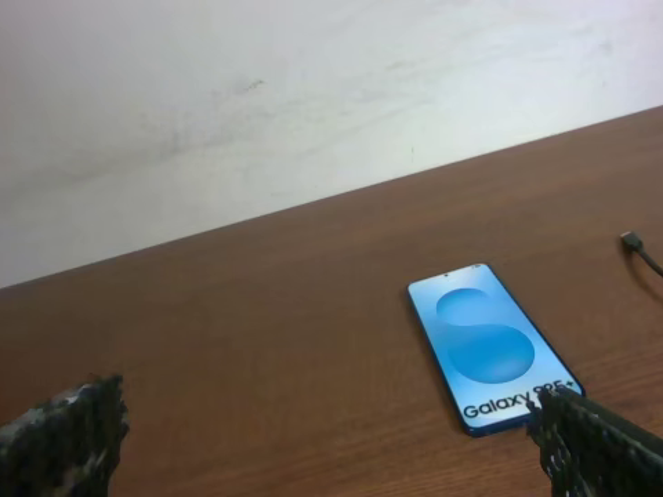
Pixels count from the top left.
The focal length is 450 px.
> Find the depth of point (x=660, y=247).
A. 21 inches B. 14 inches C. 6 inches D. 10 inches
B
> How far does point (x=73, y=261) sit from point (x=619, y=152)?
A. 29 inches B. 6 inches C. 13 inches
A
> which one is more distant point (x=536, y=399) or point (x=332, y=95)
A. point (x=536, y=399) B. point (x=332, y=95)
B
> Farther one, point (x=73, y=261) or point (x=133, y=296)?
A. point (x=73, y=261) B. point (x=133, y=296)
A
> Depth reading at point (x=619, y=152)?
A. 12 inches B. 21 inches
B
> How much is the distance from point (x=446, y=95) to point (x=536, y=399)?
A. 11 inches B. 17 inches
B
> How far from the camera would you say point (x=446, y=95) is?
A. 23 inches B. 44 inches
A
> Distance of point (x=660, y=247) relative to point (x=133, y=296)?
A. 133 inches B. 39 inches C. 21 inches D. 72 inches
C
